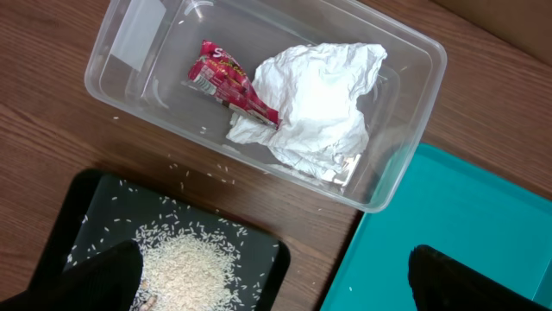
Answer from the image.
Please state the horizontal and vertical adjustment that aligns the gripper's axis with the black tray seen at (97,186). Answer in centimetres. 23.0 cm to the left, 11.8 cm down.
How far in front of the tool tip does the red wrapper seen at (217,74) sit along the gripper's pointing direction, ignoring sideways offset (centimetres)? Around 28.2 cm.
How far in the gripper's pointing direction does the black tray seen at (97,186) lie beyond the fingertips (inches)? Around 9.0 in.
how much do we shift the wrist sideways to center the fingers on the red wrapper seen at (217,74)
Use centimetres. 7.4 cm to the left.
